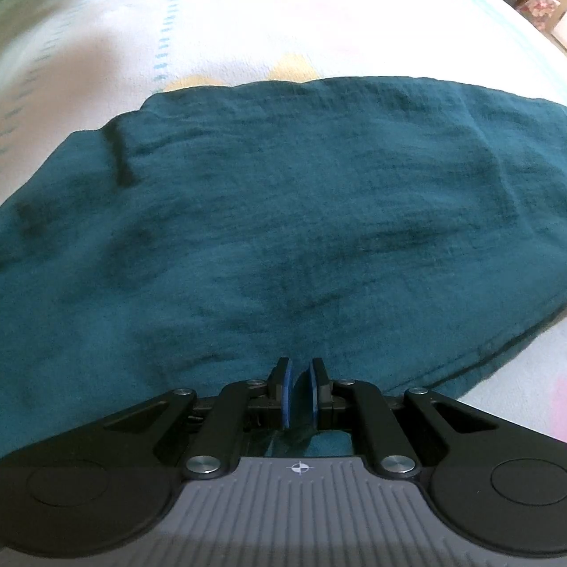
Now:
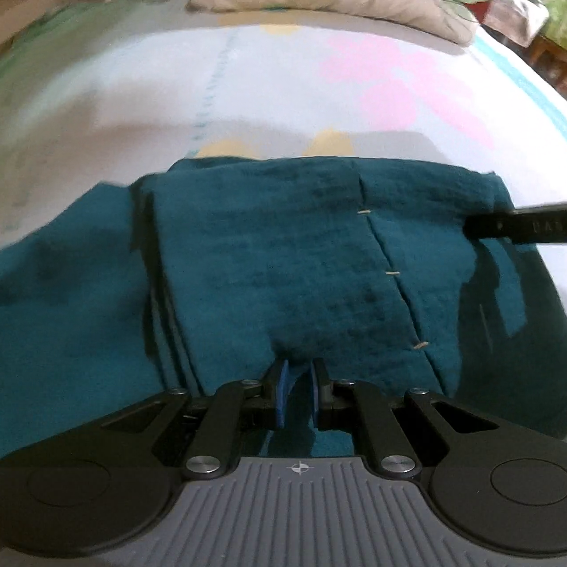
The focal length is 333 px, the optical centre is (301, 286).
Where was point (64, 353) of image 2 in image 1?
[112, 322]
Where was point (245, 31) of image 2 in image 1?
out of view
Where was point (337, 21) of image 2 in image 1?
out of view
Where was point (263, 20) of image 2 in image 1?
out of view
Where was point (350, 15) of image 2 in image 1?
out of view
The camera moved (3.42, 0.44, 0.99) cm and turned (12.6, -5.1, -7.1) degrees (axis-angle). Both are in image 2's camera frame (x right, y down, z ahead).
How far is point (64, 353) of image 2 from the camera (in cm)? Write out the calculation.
Match in image 1: (112, 322)
Lens distortion: too large to triangulate
Estimated depth ≈ 12.6 cm
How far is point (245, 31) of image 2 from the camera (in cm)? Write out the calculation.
Match in image 1: out of view, so can't triangulate
Estimated depth ≈ 34.5 cm
